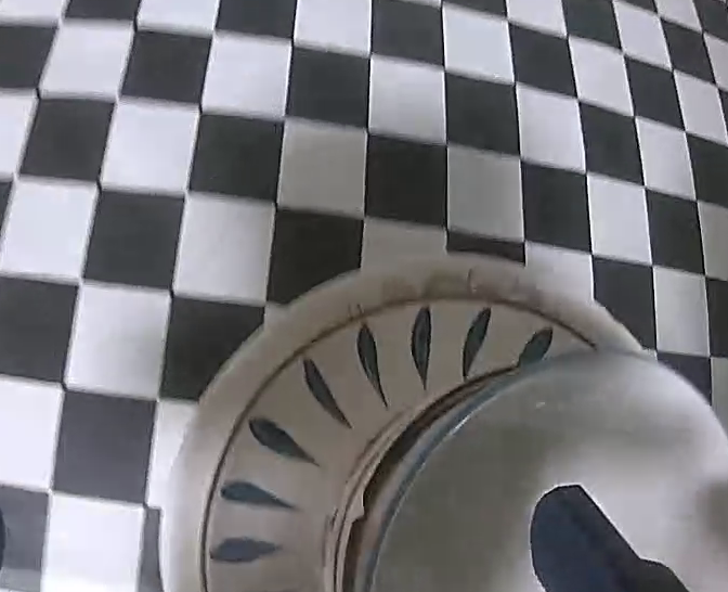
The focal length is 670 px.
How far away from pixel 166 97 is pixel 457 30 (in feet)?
0.52

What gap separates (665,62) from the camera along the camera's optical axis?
1.197 feet

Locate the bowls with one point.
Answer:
[467, 564]

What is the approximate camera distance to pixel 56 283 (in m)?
0.26

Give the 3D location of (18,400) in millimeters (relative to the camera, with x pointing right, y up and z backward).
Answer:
(-138, -43, -240)

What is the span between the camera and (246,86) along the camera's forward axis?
11.69 inches

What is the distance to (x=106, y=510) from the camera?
23.9 centimetres

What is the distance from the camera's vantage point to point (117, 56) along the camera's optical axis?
288 mm

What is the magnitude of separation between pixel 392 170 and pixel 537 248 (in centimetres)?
7.8

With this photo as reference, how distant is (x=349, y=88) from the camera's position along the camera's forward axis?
0.31 metres

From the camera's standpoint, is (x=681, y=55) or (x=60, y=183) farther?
(x=681, y=55)

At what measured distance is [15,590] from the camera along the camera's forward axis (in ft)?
0.73

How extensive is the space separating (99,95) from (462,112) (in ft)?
0.57

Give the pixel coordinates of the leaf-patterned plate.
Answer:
(260, 516)

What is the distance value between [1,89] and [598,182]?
30.1cm

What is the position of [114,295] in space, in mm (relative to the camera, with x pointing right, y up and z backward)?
(-102, 0, -260)

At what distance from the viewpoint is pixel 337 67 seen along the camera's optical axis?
31.0 cm
